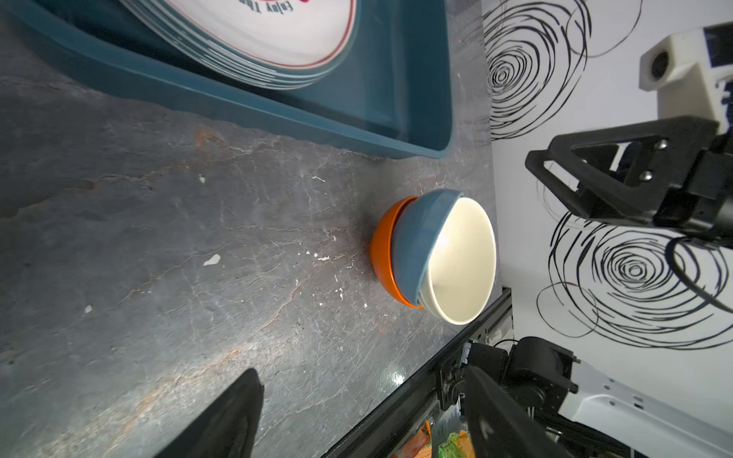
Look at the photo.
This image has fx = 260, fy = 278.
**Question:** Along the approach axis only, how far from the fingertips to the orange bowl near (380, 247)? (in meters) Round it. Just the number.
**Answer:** 0.16

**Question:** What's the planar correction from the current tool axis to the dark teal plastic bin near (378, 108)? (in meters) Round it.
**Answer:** 0.02 to the right, then 0.07 up

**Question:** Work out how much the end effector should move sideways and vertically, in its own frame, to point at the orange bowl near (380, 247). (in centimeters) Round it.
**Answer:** 2 to the right, then 4 down

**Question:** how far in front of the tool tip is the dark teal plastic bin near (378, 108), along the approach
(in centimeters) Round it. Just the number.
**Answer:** 29

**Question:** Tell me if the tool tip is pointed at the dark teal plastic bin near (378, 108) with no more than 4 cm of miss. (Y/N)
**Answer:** N

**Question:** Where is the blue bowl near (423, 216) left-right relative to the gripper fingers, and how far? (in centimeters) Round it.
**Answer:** 6 to the right

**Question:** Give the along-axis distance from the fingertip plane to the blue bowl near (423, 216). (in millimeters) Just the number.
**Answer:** 145

